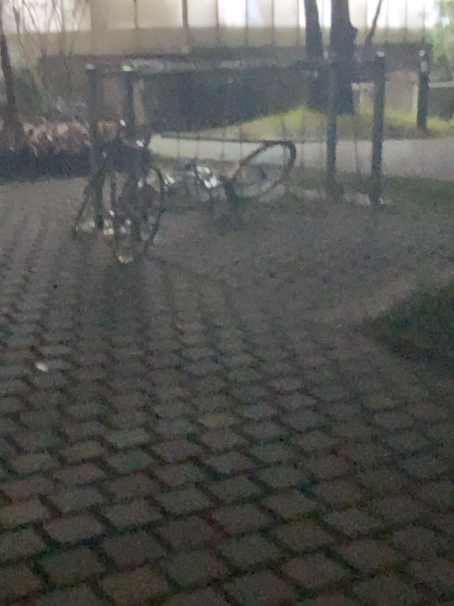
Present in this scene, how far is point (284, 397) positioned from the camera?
4232 mm

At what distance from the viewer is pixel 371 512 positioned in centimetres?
321

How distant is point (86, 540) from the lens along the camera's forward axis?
9.75 feet

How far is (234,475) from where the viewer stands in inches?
136

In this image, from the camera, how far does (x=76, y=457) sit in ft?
11.8
